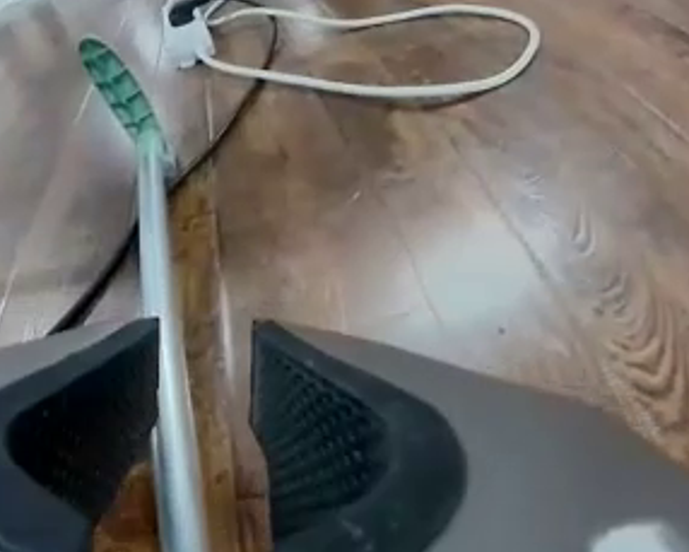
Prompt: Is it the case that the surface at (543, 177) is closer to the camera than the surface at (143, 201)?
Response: no

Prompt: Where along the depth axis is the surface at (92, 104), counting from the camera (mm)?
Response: ~316 mm

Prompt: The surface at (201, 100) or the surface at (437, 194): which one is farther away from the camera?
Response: the surface at (201, 100)

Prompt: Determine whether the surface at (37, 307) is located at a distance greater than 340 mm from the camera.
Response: no

